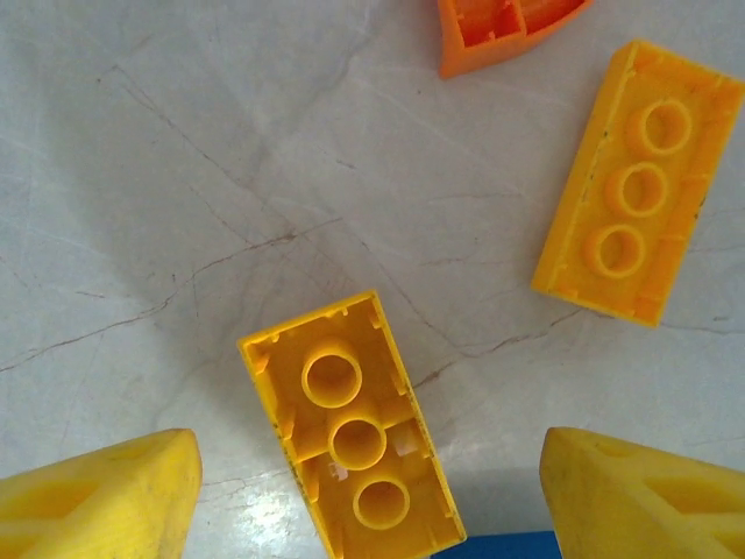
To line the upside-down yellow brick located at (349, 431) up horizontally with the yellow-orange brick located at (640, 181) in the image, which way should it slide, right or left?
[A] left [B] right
[B] right

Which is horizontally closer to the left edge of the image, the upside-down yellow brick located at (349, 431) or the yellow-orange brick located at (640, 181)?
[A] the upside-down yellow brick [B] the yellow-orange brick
[A] the upside-down yellow brick

